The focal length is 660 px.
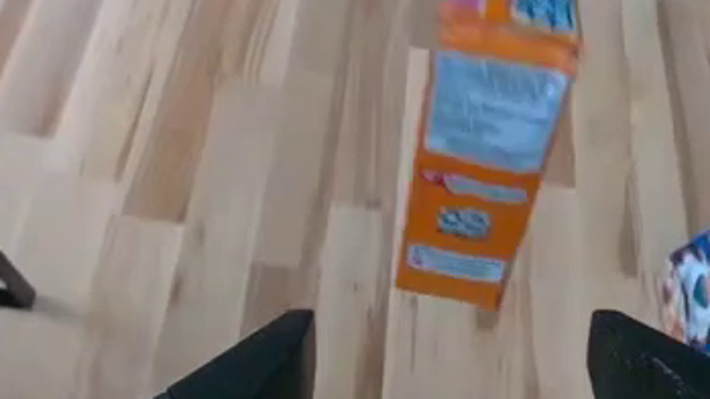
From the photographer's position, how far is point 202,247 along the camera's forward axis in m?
0.415

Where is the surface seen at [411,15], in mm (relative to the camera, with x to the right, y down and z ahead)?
(46, -146, 528)

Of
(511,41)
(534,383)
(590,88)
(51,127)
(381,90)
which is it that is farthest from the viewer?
(590,88)

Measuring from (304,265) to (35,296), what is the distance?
0.506 ft

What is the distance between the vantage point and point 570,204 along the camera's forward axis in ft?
1.543

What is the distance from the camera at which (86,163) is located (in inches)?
16.85

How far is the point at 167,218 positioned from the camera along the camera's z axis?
0.420 m

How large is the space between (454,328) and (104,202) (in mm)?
232

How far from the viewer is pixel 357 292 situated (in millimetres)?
416

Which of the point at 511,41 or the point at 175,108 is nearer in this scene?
the point at 511,41

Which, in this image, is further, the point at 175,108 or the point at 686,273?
the point at 175,108

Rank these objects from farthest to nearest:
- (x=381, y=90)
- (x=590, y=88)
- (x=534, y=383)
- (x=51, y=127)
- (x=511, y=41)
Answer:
(x=590, y=88) > (x=381, y=90) > (x=51, y=127) > (x=534, y=383) > (x=511, y=41)

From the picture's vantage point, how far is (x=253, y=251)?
41.8 centimetres

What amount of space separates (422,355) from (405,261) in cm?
17.9

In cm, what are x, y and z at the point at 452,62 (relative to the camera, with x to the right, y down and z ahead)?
(2.7, -3.7, 18.0)

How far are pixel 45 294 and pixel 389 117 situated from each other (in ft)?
0.821

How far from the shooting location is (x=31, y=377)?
366mm

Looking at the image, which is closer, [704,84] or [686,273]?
[686,273]

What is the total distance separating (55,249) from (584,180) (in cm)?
36.0

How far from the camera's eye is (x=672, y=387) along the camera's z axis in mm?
76

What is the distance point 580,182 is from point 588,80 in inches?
3.87

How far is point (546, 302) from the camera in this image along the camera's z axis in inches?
17.03

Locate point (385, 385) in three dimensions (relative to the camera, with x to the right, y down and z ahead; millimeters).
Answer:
(19, 112, 392)
